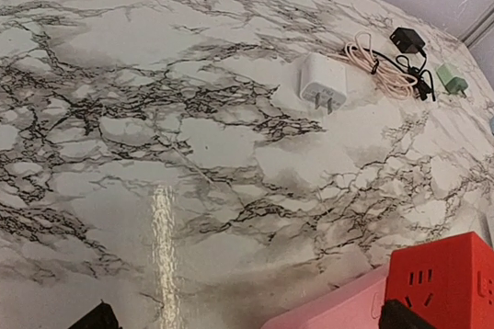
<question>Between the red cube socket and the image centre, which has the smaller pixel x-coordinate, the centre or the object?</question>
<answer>the centre</answer>
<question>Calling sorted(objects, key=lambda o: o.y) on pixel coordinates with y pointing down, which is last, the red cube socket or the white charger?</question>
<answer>the red cube socket</answer>
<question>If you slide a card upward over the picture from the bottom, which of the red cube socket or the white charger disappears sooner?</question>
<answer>the red cube socket</answer>
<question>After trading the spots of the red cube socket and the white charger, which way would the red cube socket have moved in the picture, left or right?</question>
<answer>left</answer>
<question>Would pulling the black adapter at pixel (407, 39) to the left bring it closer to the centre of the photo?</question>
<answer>yes</answer>
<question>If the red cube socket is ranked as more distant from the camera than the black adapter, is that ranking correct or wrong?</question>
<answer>wrong</answer>
